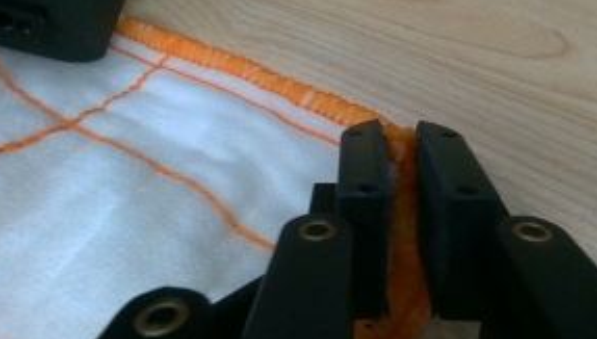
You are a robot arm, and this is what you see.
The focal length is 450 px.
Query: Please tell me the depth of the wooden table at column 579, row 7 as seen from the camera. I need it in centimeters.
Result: 12.7
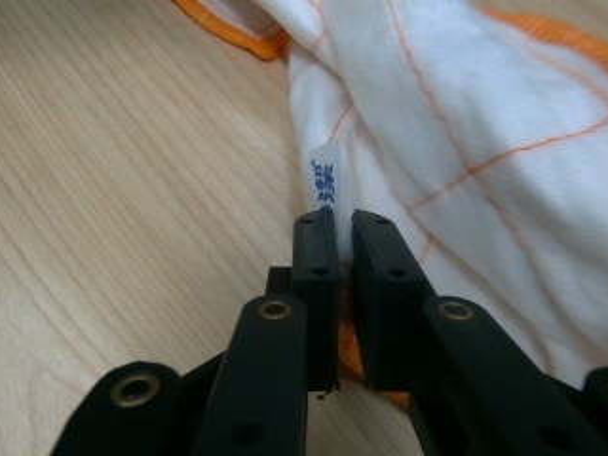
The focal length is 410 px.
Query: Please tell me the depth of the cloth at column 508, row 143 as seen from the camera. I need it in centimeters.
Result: 8.1
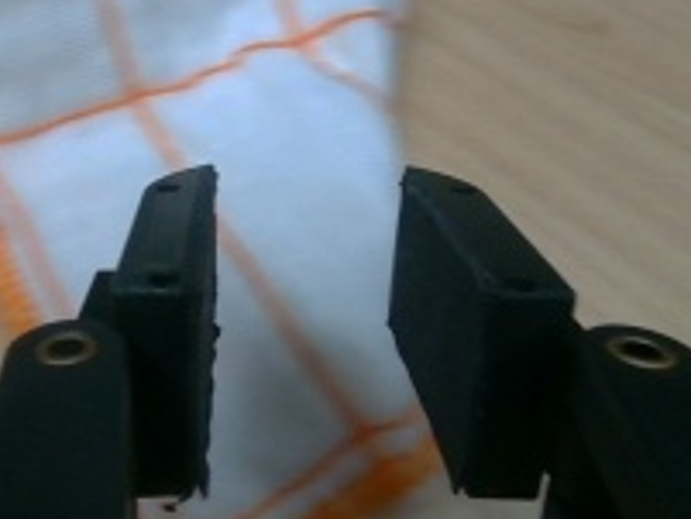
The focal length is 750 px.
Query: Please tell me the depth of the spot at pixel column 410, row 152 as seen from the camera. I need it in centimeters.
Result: 18.2
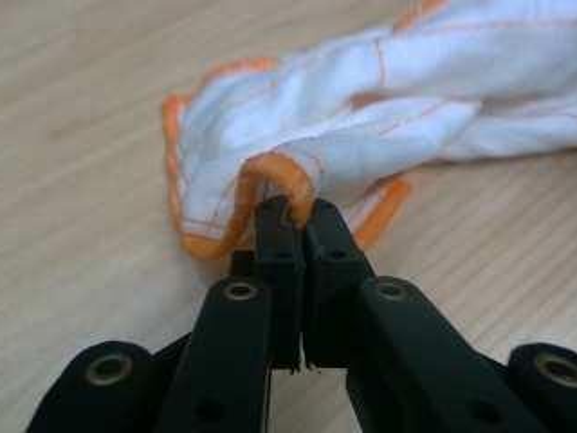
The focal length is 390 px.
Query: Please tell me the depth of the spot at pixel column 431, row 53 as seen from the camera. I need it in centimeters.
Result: 13.6
